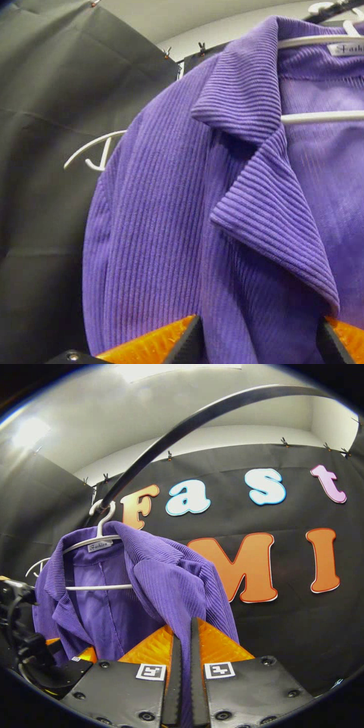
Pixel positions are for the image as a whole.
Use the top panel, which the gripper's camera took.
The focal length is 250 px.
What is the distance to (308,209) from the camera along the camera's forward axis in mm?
114

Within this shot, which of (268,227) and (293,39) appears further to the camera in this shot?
(293,39)

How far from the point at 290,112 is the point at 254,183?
0.075m

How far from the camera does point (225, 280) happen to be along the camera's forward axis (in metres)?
0.115

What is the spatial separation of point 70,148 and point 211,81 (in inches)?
23.76

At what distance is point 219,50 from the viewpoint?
957 millimetres

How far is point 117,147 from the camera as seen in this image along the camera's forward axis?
0.620ft

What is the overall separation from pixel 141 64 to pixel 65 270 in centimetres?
87.2

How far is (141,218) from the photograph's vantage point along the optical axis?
14.5 centimetres

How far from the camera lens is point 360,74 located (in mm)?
135

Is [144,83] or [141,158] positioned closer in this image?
[141,158]

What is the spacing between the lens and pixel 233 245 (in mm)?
120

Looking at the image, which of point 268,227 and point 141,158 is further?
point 141,158

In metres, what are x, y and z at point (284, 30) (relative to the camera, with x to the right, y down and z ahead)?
(0.072, -0.154, 0.159)

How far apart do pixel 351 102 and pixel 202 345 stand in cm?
21.0

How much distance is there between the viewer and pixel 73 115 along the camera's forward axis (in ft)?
2.143

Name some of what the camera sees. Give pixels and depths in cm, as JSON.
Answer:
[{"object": "jacket", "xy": [310, 217], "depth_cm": 11.2}, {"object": "lapel", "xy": [266, 211], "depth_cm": 11.0}]

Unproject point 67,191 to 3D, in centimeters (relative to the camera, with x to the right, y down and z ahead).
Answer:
(-32.2, 1.8, 62.0)
